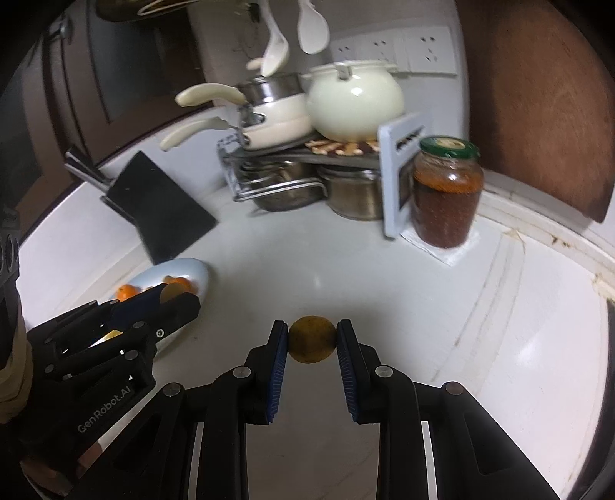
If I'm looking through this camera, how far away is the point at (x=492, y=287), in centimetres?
23.8

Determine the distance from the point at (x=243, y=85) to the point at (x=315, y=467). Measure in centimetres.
54.5

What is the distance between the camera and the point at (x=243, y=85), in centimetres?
32.6

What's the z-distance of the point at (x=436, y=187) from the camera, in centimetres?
24.7

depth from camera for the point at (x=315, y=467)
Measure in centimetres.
14.8

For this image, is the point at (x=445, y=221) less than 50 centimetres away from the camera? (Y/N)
Y

